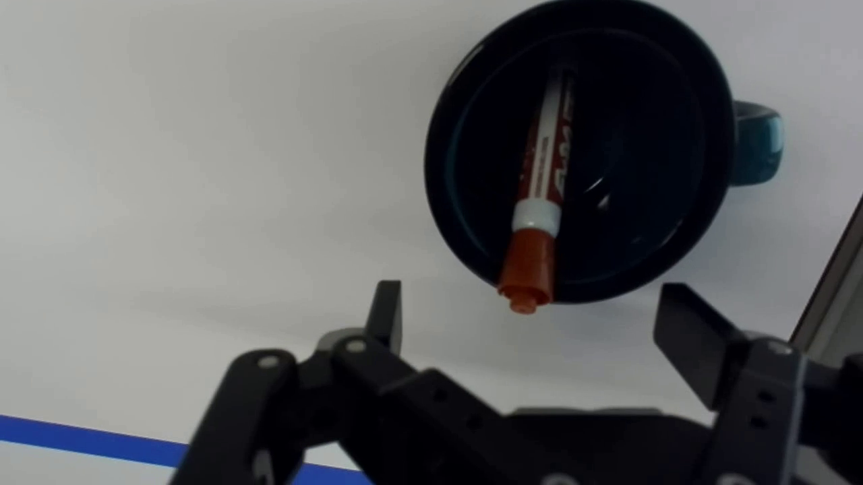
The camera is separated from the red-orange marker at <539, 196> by 17.8 cm.
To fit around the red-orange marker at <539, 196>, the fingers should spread 1.7 cm.
